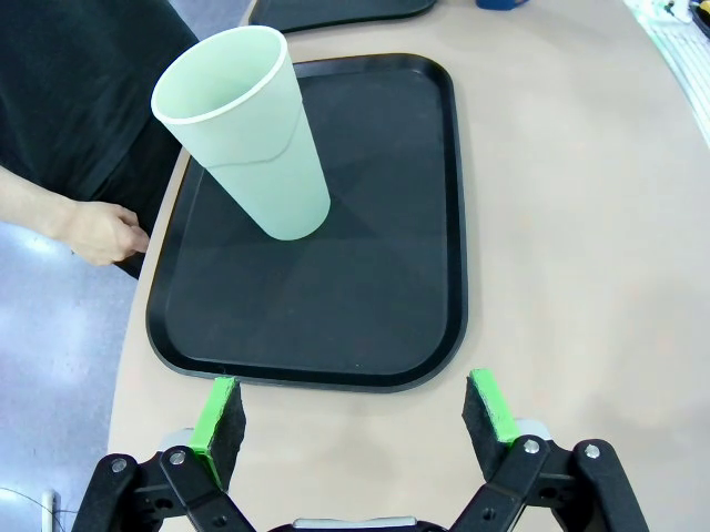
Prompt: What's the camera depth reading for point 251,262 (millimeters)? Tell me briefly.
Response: Estimated at 334 millimetres.

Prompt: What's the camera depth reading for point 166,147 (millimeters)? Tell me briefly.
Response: Estimated at 530 millimetres.

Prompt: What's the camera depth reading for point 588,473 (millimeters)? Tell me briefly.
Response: Estimated at 76 millimetres.

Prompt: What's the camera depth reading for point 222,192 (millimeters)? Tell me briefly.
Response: Estimated at 371 millimetres.

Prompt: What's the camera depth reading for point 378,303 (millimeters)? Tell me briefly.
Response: Estimated at 301 millimetres.

